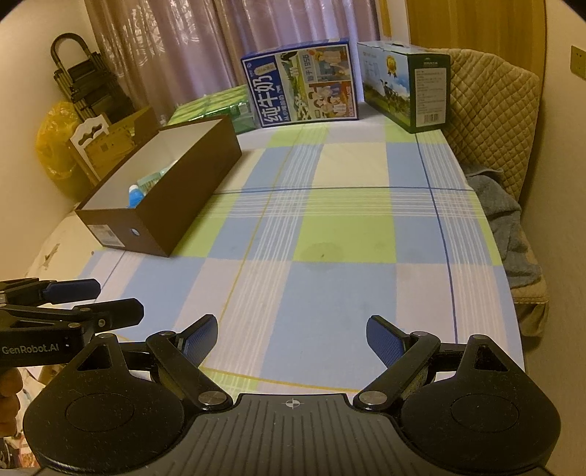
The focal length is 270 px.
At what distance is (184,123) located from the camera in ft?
2.029

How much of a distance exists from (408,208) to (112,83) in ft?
7.491

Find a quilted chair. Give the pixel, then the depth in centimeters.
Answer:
(491,125), 62.0 centimeters

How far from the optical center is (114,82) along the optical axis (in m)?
1.491

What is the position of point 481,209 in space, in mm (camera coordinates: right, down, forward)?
(325, -75, 387)

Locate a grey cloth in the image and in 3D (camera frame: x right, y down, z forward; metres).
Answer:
(509, 227), at (0.643, -0.076, 0.623)

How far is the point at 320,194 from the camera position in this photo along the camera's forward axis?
0.488m

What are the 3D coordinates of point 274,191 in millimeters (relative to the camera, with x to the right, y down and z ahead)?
(-35, -120, 524)

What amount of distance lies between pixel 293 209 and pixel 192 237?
194 millimetres

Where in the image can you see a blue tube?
[134,196]

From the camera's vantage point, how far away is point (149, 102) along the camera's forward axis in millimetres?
1636

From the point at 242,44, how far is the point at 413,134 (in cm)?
130.8

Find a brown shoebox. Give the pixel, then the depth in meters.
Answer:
(190, 198), 0.500 meters

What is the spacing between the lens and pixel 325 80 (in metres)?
0.594

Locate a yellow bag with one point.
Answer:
[55,143]

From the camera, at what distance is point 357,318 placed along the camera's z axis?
31.9cm

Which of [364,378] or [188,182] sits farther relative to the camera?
[188,182]

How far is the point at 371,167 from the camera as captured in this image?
51.6 centimetres

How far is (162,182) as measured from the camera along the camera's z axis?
0.420 m

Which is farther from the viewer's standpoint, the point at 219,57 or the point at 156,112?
the point at 156,112

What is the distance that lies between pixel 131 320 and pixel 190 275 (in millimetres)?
261

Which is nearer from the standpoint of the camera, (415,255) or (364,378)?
(364,378)
